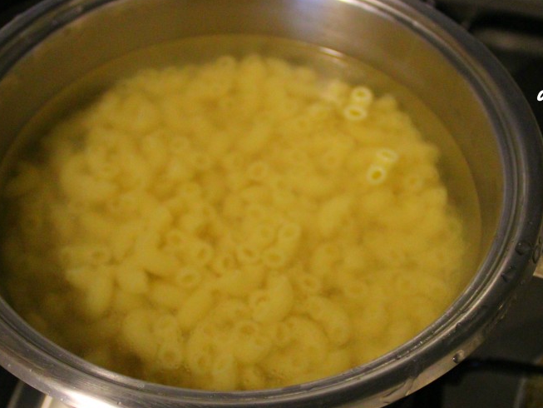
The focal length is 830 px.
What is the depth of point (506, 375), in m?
0.36
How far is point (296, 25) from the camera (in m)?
0.41
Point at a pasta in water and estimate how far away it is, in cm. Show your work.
Pixel: (232, 228)
Edges: (0, 231), (463, 221)
Span in the image = sqrt((463 - 0)^2 + (231 - 221)^2) = 463 px
Actual span: about 20.5 cm
Depth = focal length * actual span / span in the image = 830 * 20.5 / 463 = 36.7 cm
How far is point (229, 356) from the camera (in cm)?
32.6
